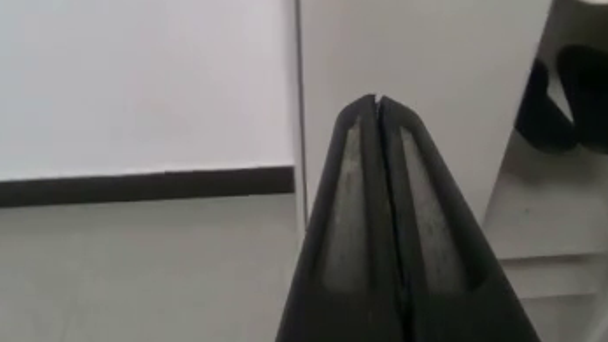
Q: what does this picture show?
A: A closed black gripper with grey pads points at a white panel, with a white wall, dark baseboard and pale floor on the left and dark rounded objects at the upper right.
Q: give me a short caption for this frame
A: Closed gripper in front of a white panel beside a wall with a dark baseboard.
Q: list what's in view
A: gripper fingers, white wall, dark baseboard, pale floor, white panel, dark objects
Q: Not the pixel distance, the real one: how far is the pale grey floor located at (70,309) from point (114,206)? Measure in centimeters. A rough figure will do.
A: 20
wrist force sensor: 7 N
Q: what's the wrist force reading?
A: The wrist force sensor reads 7 N.
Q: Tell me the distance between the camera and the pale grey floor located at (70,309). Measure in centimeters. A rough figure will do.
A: 95
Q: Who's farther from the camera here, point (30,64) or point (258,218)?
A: point (258,218)
